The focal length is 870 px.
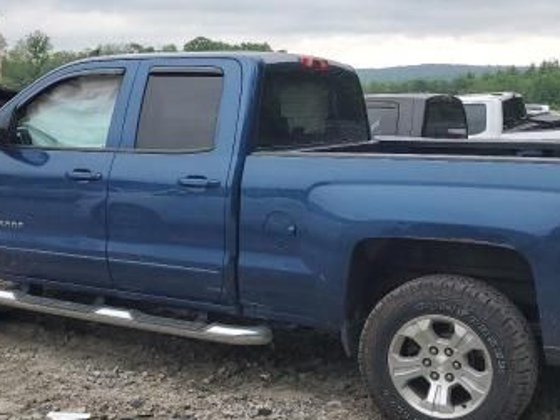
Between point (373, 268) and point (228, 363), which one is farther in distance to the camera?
point (228, 363)

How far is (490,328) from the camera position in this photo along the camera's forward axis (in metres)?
4.17

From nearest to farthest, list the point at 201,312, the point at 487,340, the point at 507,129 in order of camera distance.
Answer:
1. the point at 487,340
2. the point at 201,312
3. the point at 507,129

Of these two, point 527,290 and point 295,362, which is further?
point 295,362

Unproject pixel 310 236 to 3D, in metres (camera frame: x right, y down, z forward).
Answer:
(0.16, 0.14, 4.61)

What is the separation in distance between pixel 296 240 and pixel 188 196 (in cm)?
74

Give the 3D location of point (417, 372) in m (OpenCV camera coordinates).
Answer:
(0.70, 0.83, 4.40)

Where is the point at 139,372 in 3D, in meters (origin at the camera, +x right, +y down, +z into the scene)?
(-0.90, 1.04, 5.48)

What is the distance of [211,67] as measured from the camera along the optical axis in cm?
522

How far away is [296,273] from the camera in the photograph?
184 inches

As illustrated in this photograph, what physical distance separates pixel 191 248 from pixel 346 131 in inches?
63.4

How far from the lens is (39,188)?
220 inches

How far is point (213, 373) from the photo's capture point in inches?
215

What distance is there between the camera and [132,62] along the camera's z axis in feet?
18.2

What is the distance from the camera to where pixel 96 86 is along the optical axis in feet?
18.6

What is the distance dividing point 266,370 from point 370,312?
1037 millimetres

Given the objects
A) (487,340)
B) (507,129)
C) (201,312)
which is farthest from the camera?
(507,129)

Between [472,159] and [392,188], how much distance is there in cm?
42

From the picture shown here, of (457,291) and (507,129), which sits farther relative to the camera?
(507,129)

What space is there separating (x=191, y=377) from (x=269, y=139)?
1.57m

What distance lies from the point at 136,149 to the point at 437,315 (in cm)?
213

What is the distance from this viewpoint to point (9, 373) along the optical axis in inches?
215

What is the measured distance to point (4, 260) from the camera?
5845 mm
